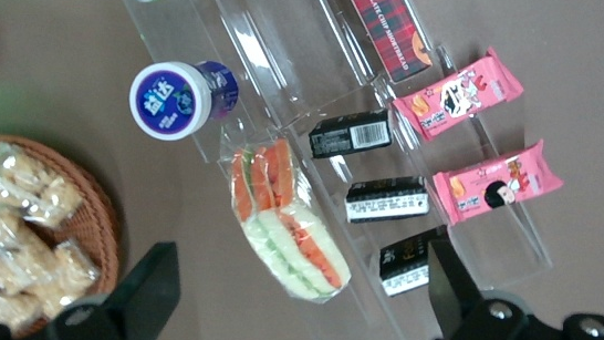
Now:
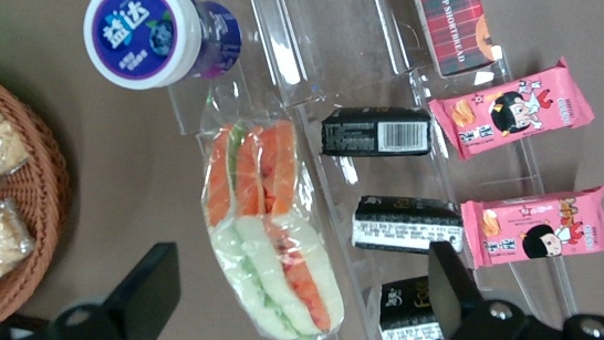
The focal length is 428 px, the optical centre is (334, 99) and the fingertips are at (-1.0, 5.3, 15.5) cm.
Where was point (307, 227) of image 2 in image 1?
[305, 211]
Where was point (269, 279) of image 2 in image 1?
[288, 252]
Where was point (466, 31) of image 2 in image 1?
[405, 46]
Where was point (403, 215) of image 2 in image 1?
[381, 193]
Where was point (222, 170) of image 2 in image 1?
[242, 183]
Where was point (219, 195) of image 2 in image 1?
[244, 201]
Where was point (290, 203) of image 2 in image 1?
[291, 197]
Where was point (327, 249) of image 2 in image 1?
[328, 226]
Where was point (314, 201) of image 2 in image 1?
[311, 193]
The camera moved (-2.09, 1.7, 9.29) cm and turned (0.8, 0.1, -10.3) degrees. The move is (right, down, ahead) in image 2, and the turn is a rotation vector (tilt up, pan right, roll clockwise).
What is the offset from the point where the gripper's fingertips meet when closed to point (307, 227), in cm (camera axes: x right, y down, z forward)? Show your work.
Same point in image 1: (305, 211)
Lens distortion: small
With the camera's turn undone = (305, 211) rotated by (-0.8, -0.1, 10.3) degrees = (284, 210)
Disparity in x = 284 - 307 = -23 px
Pixels from centre = 284 - 334 = -50 px
Depth = (focal length * move right - pixels from centre * move ahead) / disparity = (428 * (-2.09) - (-50) * 9.29) / (-23) = (-894.52 - (-464.5)) / (-23) = -430.02 / (-23) = 18.7 cm
Right of the camera = (x - centre x) * depth / focal length = (307 - 334) * 18.7 / 428 = -1.2 cm
Down from the camera = (y - centre y) * depth / focal length = (227 - 99) * 18.7 / 428 = 5.6 cm
From the fingertips = (right, down, depth) - fingertips = (-1.2, 5.6, 18.7) - (-1.0, 5.3, 15.5) = (-0.2, 0.3, 3.2) cm
Would the fingertips close on that exact spot? no
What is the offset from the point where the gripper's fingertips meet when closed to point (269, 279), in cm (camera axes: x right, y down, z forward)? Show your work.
Same point in image 1: (288, 252)
Lens distortion: small
With the camera's turn undone = (288, 252) rotated by (-0.8, -0.1, 10.3) degrees = (260, 248)
Disparity in y = 248 - 279 = -31 px
Pixels from centre = 248 - 99 = 149 px
Depth = (focal length * move down - pixels from centre * move ahead) / disparity = (428 * 1.7 - 149 * 9.29) / (-31) = (727.6 - 1384.21) / (-31) = -656.61 / (-31) = 21.2 cm
Right of the camera = (x - centre x) * depth / focal length = (269 - 334) * 21.2 / 428 = -3.2 cm
Down from the camera = (y - centre y) * depth / focal length = (279 - 99) * 21.2 / 428 = 8.9 cm
From the fingertips = (right, down, depth) - fingertips = (-3.2, 8.9, 21.2) - (-1.0, 5.3, 15.5) = (-2.2, 3.6, 5.7) cm
Would the fingertips close on that exact spot? no
